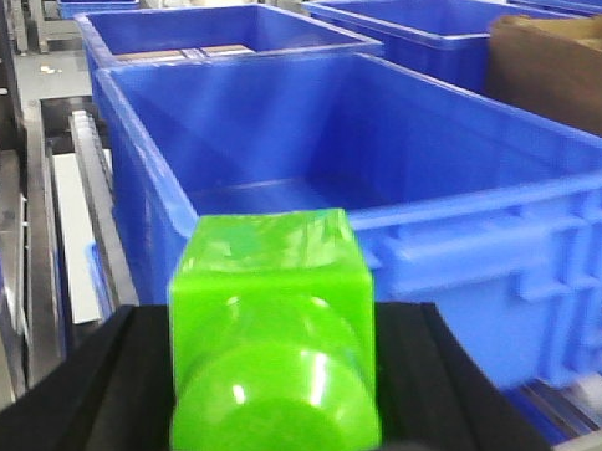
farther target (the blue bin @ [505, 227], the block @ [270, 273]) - the blue bin
